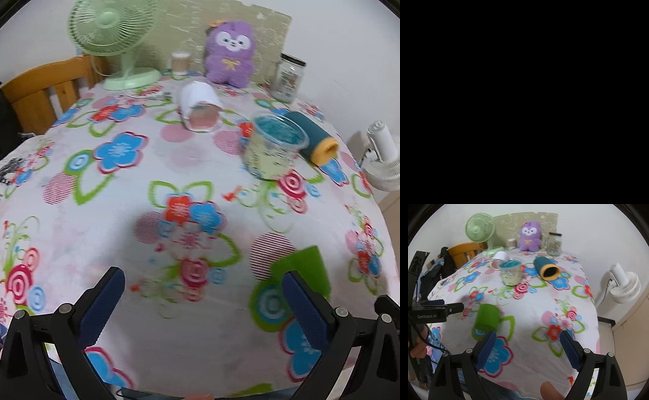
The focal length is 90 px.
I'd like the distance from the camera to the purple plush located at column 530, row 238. ~44.2 cm
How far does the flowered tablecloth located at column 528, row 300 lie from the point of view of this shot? ~24.7 cm
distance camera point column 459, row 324 ~20.3 cm
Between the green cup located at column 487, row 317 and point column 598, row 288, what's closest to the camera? The green cup located at column 487, row 317
